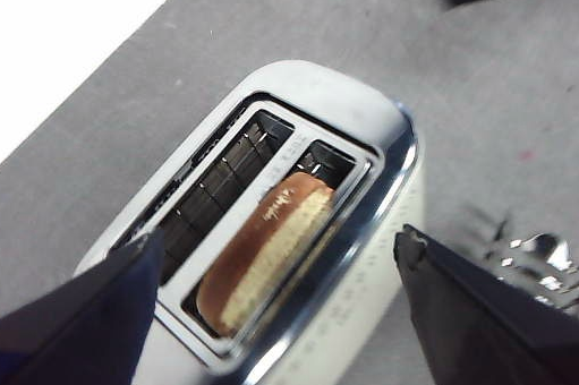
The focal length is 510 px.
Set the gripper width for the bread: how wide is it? 4.0 centimeters
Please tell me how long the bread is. 10.9 centimeters
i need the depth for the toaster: 35.0 centimeters
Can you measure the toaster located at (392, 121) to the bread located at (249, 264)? 13.5 centimeters
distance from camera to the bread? 31.4 centimeters
